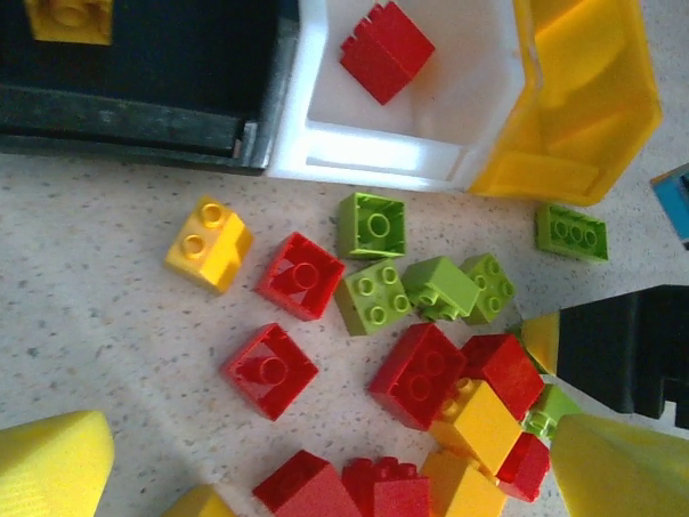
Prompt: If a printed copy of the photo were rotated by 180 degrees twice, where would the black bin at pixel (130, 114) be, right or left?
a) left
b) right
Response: a) left

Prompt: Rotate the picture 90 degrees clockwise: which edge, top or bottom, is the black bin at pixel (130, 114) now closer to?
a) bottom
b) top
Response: b) top

